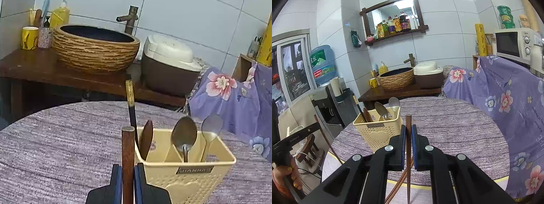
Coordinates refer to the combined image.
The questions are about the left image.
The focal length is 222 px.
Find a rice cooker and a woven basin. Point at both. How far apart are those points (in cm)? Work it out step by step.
Rice cooker: pixel (169, 63), depth ~ 76.4 cm
Woven basin: pixel (97, 50), depth ~ 78.0 cm
Difference in the image plane ~ 26.4 cm
Depth difference = 78.0 - 76.4 = 1.6 cm
Distance = sqrt(difference in the image plane**2 + depth difference**2) = sqrt(26.4**2 + 1.6**2) = 26.4 cm
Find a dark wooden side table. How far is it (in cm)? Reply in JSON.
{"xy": [41, 74], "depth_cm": 77.2}
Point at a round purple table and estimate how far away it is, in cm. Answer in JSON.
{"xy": [41, 168], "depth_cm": 38.0}
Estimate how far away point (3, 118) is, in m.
0.889
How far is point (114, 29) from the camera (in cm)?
115.5
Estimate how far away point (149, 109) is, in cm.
68.8
